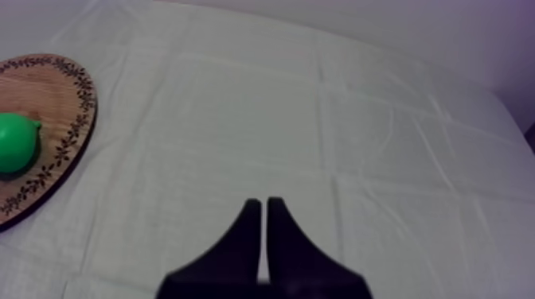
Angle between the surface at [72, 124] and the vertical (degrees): 87°
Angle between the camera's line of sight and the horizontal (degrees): 47°
